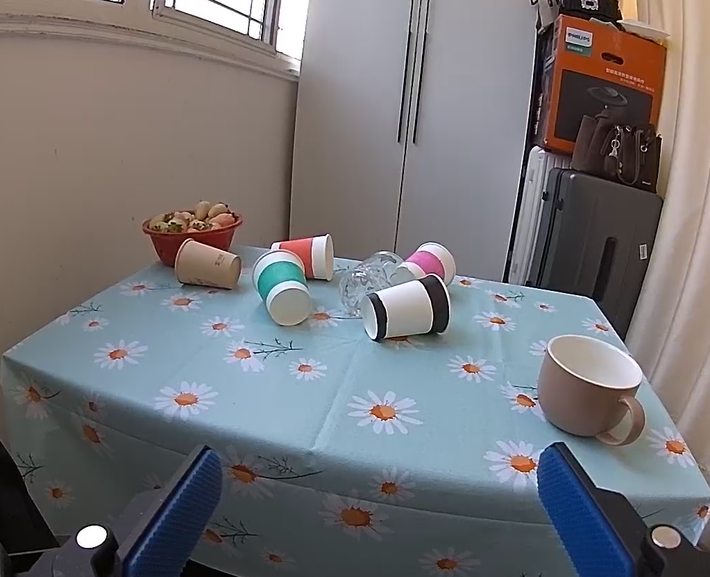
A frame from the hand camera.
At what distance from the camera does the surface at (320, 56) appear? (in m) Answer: 1.704
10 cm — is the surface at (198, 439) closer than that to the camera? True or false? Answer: false
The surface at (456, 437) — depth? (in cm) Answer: 34.5
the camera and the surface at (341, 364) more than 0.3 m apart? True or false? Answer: true
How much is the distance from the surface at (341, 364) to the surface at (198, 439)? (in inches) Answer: 6.8
